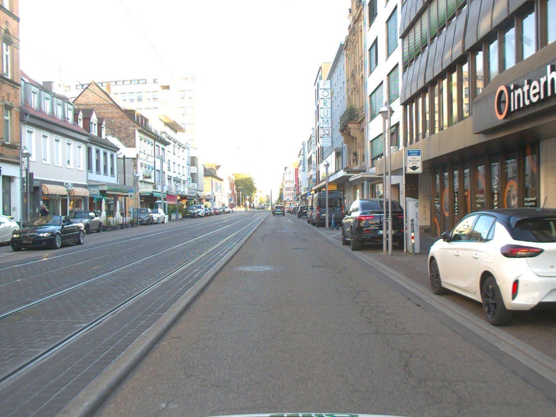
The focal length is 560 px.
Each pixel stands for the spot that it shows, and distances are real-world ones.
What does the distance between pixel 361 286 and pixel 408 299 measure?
1.54 metres

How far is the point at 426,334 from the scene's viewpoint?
6913mm

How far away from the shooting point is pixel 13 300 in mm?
9004

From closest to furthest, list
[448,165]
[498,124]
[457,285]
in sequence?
[457,285], [498,124], [448,165]

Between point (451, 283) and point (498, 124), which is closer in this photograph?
point (451, 283)

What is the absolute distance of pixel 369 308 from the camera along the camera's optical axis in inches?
337

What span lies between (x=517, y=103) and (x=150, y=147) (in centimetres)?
6503

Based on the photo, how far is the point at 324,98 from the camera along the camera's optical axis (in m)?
66.9

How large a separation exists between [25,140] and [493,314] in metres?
35.5

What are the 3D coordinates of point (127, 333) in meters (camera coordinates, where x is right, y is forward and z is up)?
(-1.75, 6.54, -1.38)

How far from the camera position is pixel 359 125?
45235 mm

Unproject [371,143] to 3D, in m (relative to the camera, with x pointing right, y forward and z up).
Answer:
(6.84, 40.92, 4.53)

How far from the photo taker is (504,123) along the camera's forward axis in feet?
41.7

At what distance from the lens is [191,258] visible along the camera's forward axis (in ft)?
53.4

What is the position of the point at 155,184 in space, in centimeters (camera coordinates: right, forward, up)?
(-1608, 7411, 308)

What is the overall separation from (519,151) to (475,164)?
3.78 m

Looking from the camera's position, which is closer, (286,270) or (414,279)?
(414,279)

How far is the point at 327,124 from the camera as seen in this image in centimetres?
6688

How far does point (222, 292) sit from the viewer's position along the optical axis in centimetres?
1021

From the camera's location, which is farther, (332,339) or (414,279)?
(414,279)

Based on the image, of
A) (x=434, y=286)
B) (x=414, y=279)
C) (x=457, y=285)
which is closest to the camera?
(x=457, y=285)

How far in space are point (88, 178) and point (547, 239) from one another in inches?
1808

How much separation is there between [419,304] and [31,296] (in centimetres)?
639
